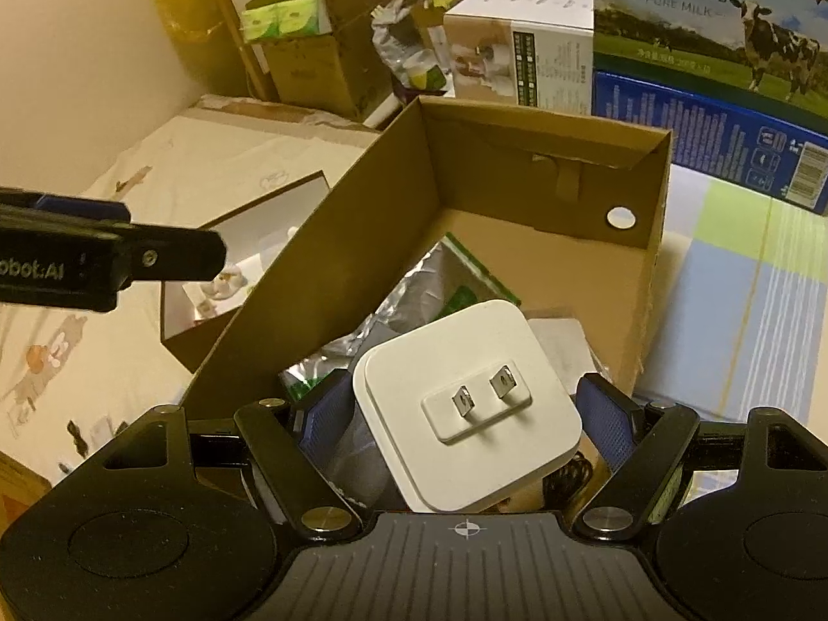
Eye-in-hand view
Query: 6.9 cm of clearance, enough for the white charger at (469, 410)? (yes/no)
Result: yes
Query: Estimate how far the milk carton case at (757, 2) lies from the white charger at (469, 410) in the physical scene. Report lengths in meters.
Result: 0.410 m
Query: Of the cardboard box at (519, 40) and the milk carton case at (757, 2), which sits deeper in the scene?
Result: the cardboard box
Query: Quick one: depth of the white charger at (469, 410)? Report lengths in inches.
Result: 4.7 in
